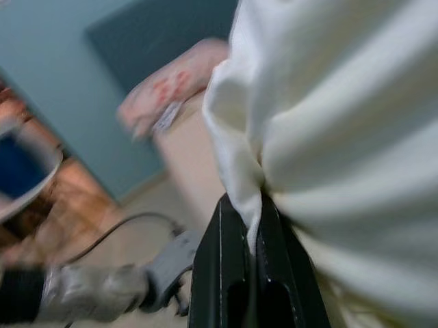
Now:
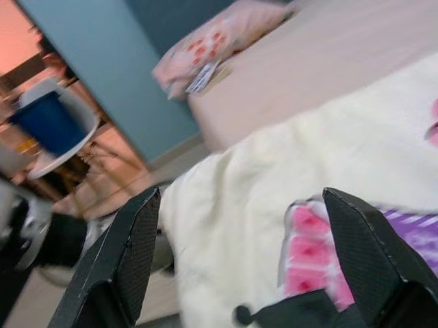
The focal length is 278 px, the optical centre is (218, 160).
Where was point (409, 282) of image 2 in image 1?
on the gripper
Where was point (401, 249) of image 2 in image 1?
on the gripper
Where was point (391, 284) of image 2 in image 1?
on the gripper
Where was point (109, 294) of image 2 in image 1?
on the gripper
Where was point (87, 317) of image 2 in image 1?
on the gripper
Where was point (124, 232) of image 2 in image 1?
on the gripper
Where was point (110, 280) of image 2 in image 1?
on the gripper
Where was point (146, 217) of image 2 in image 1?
on the gripper
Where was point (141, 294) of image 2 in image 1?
on the gripper
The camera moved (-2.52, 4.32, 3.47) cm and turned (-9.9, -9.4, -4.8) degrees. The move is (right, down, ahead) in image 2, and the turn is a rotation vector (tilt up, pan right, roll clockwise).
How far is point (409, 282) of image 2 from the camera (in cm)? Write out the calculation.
Match in image 1: it moves with the camera, so can't triangulate
Depth ≈ 6.5 cm
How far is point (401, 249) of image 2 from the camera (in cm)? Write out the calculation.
Match in image 1: it moves with the camera, so can't triangulate
Depth ≈ 7.3 cm
